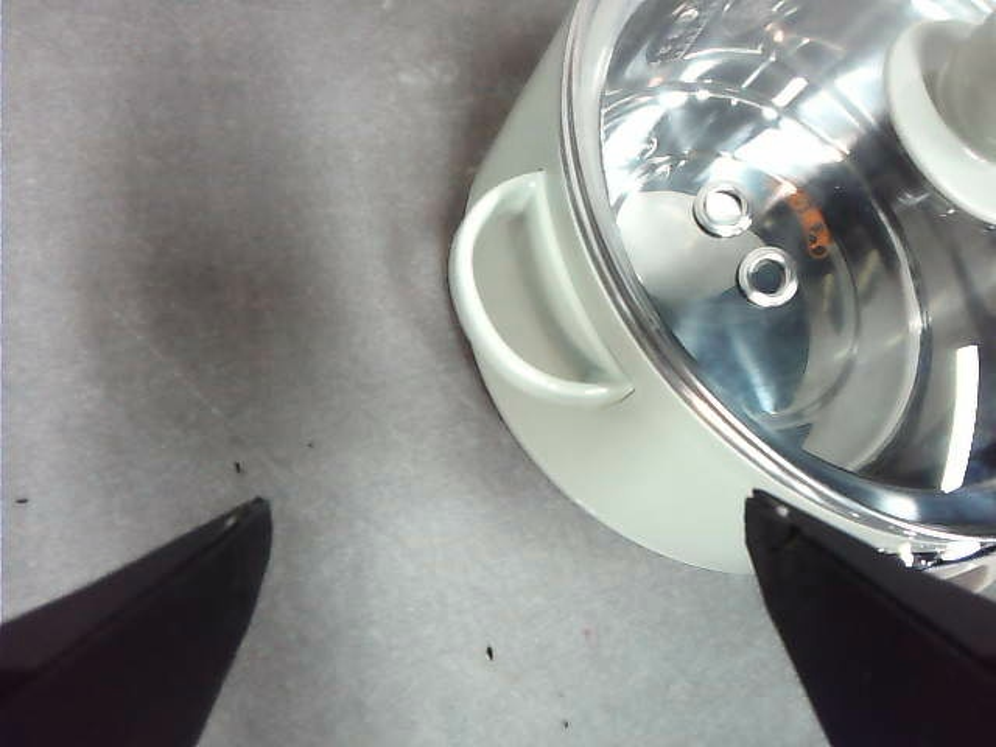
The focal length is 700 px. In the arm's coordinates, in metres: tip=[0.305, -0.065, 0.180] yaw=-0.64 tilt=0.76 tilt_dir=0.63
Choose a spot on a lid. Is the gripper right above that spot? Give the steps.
Lid: pixel (778, 251)
Where the gripper would land: (397, 584)
Gap right in the image ≈ 0.181 m
Gap up in the image ≈ 0.162 m
Image right, in the arm's axes = (cos(yaw), sin(yaw)) = (cos(-0.64), sin(-0.64)) = (0.802, -0.597)
Image up, in the arm's axes = (-sin(yaw), cos(yaw)) = (0.597, 0.802)
Move = gap right × image right + gap up × image up = 0.181 × (0.802, -0.597) + 0.162 × (0.597, 0.802) = (0.242, 0.022) m
Target = tip + move = (0.305, -0.065) + (0.242, 0.022) = (0.547, -0.043) m
Length of the move = √(0.242² + 0.022²) = 0.243 m
Lined up (within 0.02 m)? 0.243 ≥ 0.02, so no
